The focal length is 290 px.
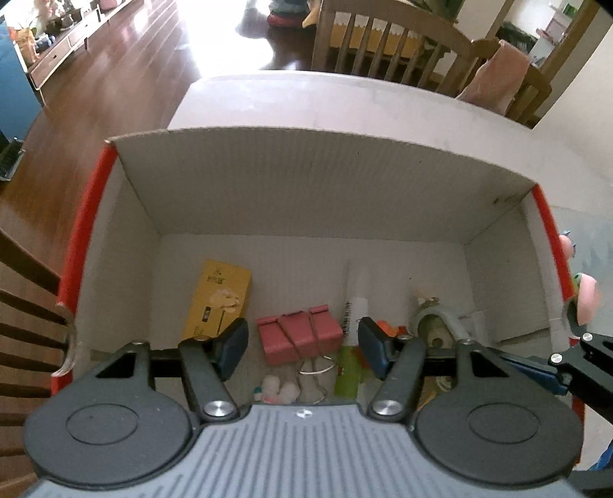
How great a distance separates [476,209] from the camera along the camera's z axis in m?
0.205

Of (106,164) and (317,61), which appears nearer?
(106,164)

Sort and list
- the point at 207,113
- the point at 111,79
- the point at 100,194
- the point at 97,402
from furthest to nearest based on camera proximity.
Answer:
the point at 111,79
the point at 207,113
the point at 100,194
the point at 97,402

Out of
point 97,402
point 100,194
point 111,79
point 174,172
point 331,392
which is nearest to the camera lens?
point 97,402

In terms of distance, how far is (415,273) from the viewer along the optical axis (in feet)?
0.776

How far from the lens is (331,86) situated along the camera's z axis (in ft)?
1.067

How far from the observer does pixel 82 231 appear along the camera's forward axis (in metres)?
0.119

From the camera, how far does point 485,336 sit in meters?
0.215

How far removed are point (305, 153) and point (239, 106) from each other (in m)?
0.185

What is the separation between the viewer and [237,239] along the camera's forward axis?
227mm

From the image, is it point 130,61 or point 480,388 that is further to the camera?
point 130,61

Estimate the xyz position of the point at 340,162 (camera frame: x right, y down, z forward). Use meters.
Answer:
(0.022, -0.057, 0.167)

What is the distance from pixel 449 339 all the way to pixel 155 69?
211.3 cm

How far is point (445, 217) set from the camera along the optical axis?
218mm

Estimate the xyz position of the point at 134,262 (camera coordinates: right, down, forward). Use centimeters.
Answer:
(-11.8, 0.4, 17.5)

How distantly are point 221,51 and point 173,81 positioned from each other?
457 mm

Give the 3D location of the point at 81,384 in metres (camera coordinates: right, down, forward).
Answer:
(-0.061, 0.035, 0.055)

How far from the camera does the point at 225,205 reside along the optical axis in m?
0.197

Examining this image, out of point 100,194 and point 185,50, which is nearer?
point 100,194

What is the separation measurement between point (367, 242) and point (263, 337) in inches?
4.72

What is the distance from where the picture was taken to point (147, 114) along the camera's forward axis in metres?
1.270

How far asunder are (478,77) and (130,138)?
107.1cm

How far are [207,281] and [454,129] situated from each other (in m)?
0.372
